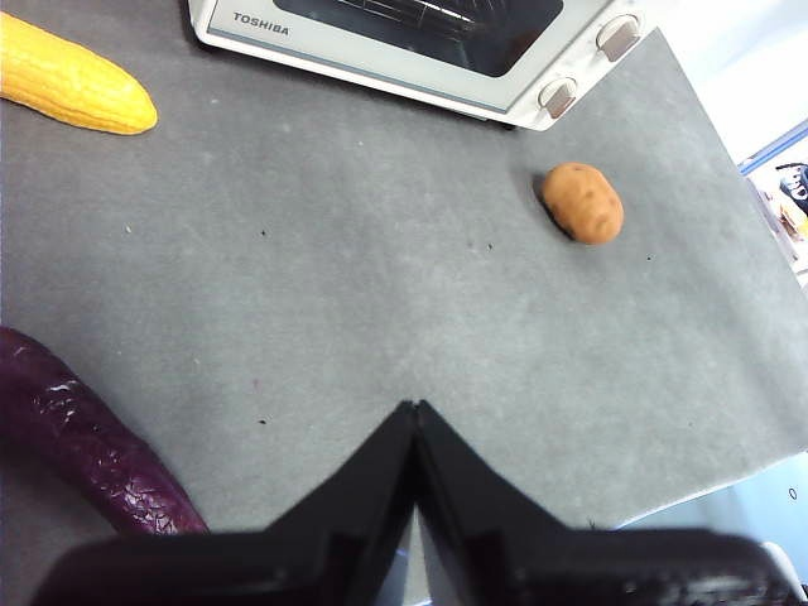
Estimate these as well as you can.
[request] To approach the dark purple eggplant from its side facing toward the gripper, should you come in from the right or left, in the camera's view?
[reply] right
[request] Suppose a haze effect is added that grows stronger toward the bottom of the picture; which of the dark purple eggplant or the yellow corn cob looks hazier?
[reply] the dark purple eggplant
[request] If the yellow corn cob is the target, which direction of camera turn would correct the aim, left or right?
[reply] left
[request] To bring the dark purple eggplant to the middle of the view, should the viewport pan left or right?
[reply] left
